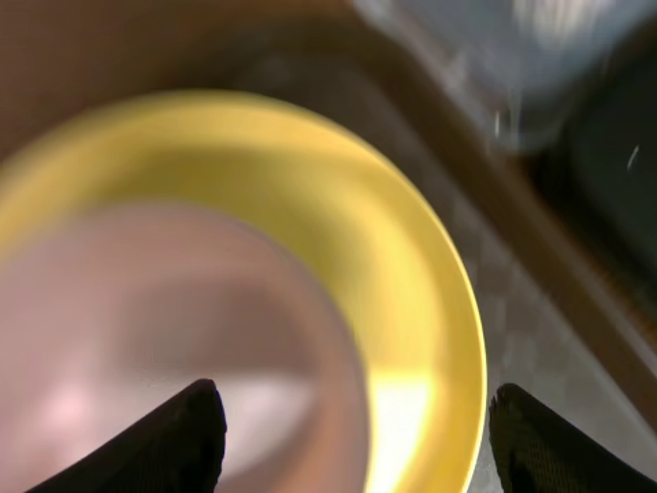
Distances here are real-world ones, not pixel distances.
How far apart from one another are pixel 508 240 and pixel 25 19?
0.742 feet

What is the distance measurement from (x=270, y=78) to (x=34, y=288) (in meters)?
0.120

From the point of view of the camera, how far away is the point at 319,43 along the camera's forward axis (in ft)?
0.618

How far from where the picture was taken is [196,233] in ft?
0.589

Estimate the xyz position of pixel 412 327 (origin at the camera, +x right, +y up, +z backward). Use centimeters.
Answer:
(3.1, -3.0, -16.4)

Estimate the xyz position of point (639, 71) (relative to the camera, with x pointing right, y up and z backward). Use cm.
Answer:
(13.3, 7.5, -18.1)

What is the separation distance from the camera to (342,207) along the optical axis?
0.171 m

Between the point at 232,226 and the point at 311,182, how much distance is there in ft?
0.118

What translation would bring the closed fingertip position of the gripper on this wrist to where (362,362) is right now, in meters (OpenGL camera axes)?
(0.008, -0.010, -0.073)

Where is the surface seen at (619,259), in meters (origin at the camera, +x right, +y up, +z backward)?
(0.116, -0.005, -0.170)

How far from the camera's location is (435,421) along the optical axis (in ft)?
0.506

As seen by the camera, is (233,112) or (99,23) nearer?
(233,112)

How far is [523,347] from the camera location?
16.8 cm

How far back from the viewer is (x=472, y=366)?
148mm

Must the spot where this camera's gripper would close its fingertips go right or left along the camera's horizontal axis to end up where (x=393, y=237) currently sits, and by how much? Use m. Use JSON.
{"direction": "right", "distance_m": 0.019}

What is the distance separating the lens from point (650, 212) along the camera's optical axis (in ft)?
0.566

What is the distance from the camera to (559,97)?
17.9cm

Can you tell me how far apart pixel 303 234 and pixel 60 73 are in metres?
0.126

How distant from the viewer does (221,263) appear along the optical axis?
0.178m

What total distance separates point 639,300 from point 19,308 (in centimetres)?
23.3

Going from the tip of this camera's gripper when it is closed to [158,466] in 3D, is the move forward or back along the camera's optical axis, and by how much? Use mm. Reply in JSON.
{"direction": "back", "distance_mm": 24}

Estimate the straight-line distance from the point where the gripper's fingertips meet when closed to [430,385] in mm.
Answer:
73

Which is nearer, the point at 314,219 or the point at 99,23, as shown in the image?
the point at 314,219
